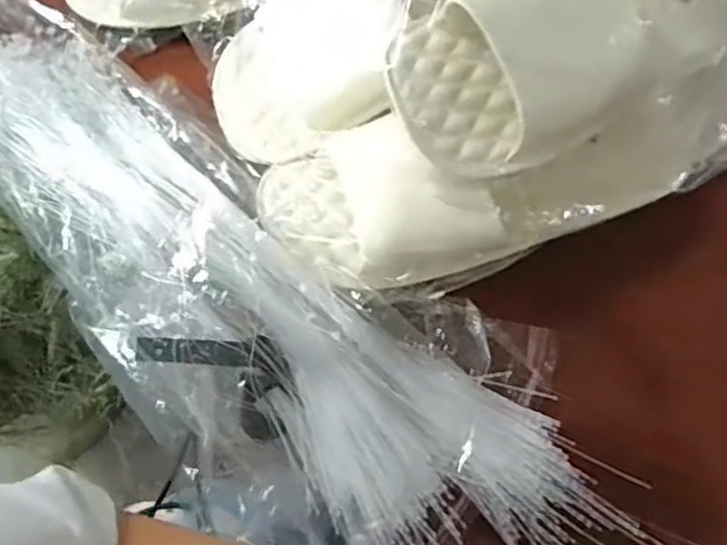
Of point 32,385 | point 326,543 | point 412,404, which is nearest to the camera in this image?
point 326,543

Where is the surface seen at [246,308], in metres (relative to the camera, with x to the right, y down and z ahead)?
(-0.072, 0.022, 0.385)

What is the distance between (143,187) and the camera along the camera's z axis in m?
0.413

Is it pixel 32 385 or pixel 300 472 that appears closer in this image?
pixel 300 472

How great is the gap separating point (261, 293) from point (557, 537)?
22.6 centimetres

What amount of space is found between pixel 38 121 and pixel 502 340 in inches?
13.24

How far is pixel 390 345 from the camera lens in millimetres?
393

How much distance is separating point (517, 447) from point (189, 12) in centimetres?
36.8

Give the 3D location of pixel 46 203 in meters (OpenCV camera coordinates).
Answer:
(-0.213, -0.047, 0.415)

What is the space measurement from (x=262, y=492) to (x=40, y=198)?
0.243m

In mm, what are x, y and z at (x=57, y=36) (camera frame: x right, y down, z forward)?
(-216, -166, 442)

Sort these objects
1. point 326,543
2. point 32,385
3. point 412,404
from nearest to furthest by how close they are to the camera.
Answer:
point 326,543 → point 412,404 → point 32,385

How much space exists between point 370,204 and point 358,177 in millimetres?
21

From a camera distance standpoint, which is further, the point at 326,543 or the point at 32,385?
the point at 32,385

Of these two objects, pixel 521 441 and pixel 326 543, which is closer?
pixel 326 543

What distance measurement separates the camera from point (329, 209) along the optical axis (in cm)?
43.1

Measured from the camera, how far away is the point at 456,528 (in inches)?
14.63

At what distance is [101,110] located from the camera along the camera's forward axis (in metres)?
0.427

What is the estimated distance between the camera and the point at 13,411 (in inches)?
30.87

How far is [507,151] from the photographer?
0.396m

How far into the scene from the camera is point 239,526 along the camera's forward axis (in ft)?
1.210

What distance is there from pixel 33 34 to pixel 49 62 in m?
0.028

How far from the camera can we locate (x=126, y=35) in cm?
46.4
